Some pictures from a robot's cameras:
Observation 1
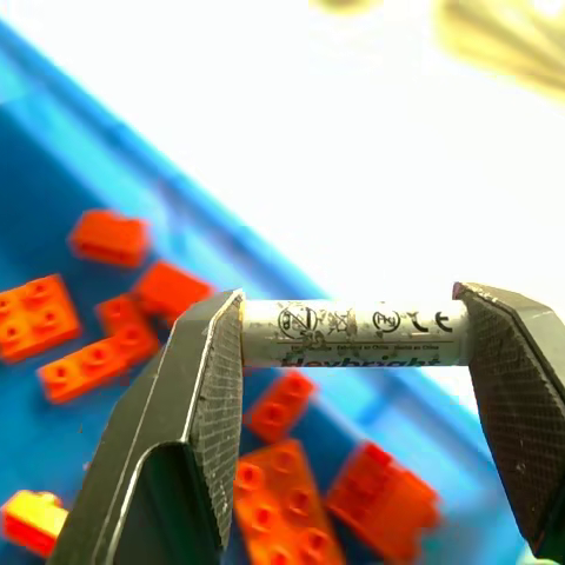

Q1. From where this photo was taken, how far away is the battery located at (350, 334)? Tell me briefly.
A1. It's roughly 94 mm from the lens.

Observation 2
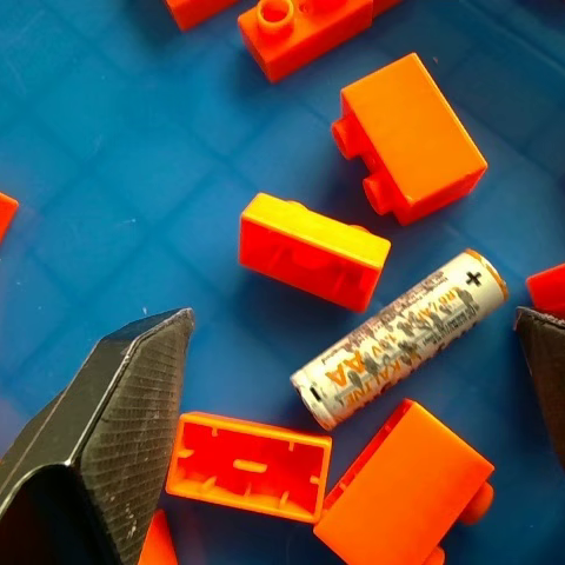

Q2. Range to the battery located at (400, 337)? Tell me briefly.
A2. Roughly 99 mm.

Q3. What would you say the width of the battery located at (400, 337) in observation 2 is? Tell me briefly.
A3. I'd say 14 mm.

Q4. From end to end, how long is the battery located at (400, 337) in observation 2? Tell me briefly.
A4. Estimated 50 mm.

